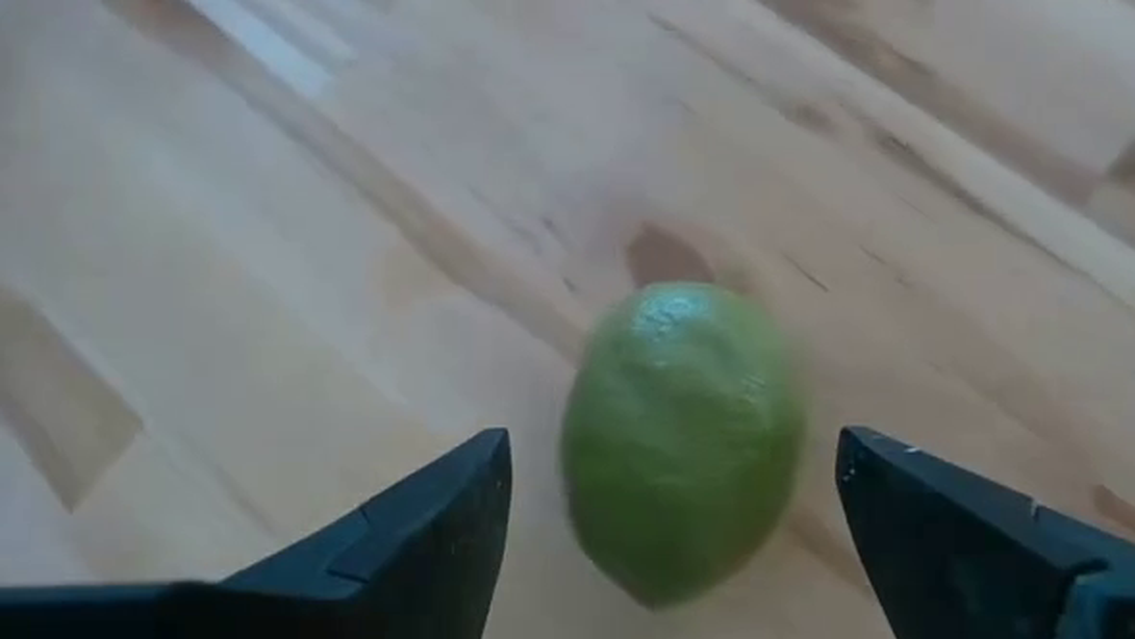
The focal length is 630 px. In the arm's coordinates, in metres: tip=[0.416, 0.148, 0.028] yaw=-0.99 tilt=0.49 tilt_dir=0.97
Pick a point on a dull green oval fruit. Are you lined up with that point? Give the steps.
Dull green oval fruit: pixel (681, 439)
Going straight down, the gripper lands at: (689, 452)
Error right in the picture ≈ -0.001 m
Error up in the picture ≈ 0.002 m
Picture right, in the arm's axes = (cos(yaw), sin(yaw)) = (cos(-0.99), sin(-0.99)) = (0.549, -0.836)
Picture up, in the arm's axes = (-sin(yaw), cos(yaw)) = (0.836, 0.549)
Move = error right × picture right + error up × picture up = -0.001 × (0.549, -0.836) + 0.002 × (0.836, 0.549) = (0.001, 0.002) m
Target = tip + move = (0.416, 0.148) + (0.001, 0.002) = (0.417, 0.150) m
Length of the move = √(0.001² + 0.002²) = 0.002 m
Lined up (within 0.02 m)? 0.002 < 0.02, so yes
